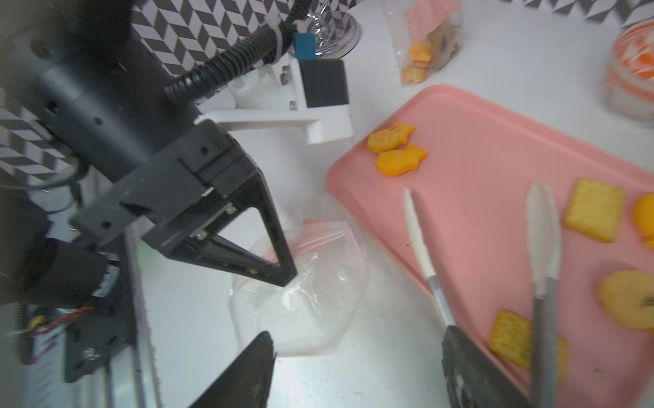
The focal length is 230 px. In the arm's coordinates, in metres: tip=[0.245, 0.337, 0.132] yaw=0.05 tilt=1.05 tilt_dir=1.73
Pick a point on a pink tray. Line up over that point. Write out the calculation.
Pink tray: pixel (491, 149)
Where the gripper would land: (371, 357)
Offset right in the picture ≈ 0.155 m
Offset up in the picture ≈ 0.196 m
Picture right, in the arm's axes = (cos(yaw), sin(yaw)) = (cos(0.05), sin(0.05)) = (0.999, 0.050)
Picture up, in the arm's axes = (-sin(yaw), cos(yaw)) = (-0.050, 0.999)
Move = offset right * picture right + offset up * picture up = 0.155 * (0.999, 0.050) + 0.196 * (-0.050, 0.999) = (0.145, 0.204) m
New position = tip + move = (0.245, 0.337) + (0.145, 0.204) = (0.390, 0.541) m
Distance to move = sqrt(0.145^2 + 0.204^2) = 0.250 m
Lined up already (within 0.02 m)? 0.250 >= 0.02, so no
